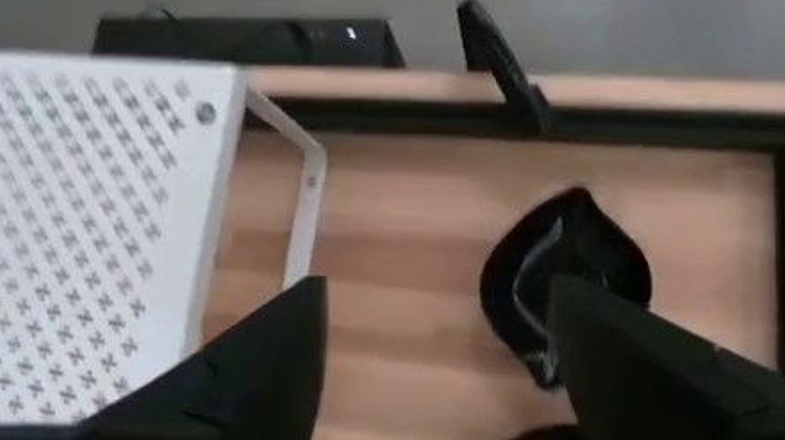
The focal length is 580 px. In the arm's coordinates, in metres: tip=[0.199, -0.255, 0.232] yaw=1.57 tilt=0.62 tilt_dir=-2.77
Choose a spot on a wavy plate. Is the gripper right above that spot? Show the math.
Wavy plate: at (520, 262)
Going straight down, the gripper lands at: (518, 318)
Gap right in the image ≈ 0.002 m
Gap up in the image ≈ 0.031 m
Image right, in the arm's axes = (cos(yaw), sin(yaw)) = (cos(1.57), sin(1.57)) = (0.001, 1.000)
Image up, in the arm's axes = (-sin(yaw), cos(yaw)) = (-1.000, 0.001)
Move = gap right × image right + gap up × image up = 0.002 × (0.001, 1.000) + 0.031 × (-1.000, 0.001) = (-0.031, 0.002) m
New position = tip + move = (0.199, -0.255) + (-0.031, 0.002) = (0.168, -0.253) m
Distance to move = √((-0.031)² + 0.002²) = 0.031 m
Lined up (within 0.02 m)? 0.031 ≥ 0.02, so no
